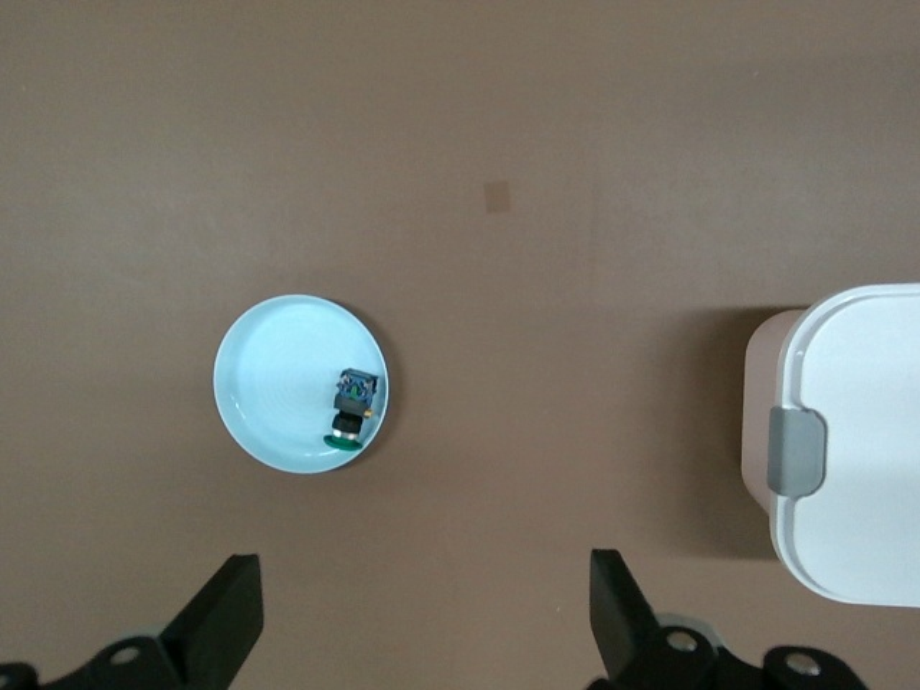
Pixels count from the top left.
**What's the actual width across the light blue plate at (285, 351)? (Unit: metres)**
0.181 m

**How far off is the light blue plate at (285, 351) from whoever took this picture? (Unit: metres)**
0.580 m

